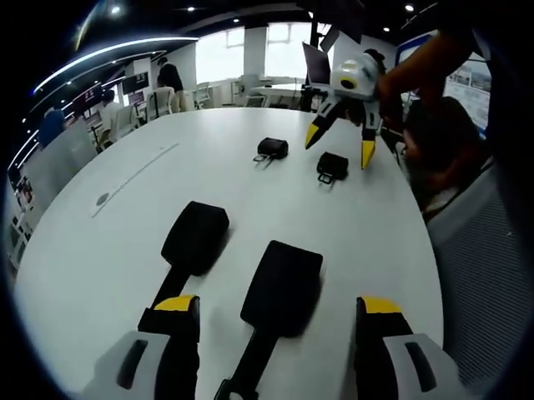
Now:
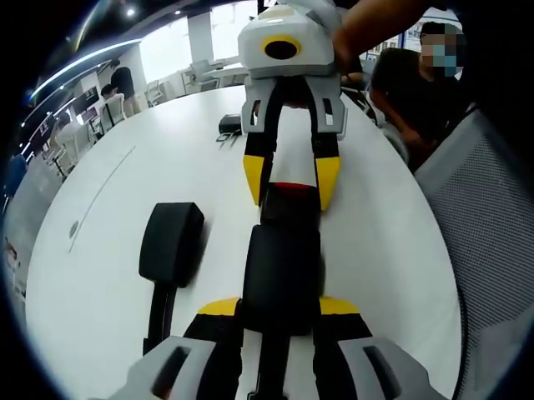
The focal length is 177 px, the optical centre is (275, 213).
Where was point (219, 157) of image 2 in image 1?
[253, 174]
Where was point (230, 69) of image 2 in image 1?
[279, 89]
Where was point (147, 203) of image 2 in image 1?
[180, 198]
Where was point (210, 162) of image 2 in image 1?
[244, 177]
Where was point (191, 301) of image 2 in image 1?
[200, 289]
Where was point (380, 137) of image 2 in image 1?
[404, 181]
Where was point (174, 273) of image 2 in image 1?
[192, 262]
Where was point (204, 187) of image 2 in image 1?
[234, 197]
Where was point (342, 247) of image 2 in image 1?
[342, 275]
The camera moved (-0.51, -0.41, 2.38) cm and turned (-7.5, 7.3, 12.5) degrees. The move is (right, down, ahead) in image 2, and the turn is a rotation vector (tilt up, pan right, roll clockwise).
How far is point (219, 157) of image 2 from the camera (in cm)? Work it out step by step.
In image 1: (253, 174)
Lens distortion: small
With the camera's turn undone = (253, 174) rotated by (7.5, -7.3, -12.5) degrees = (217, 156)
Shift in x = 217 - 219 = -2 px, too small to triangulate
Estimated depth ~ 23.2 cm
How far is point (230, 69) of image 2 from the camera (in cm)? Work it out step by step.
In image 1: (279, 89)
Lens distortion: too large to triangulate
Estimated depth ~ 143.1 cm
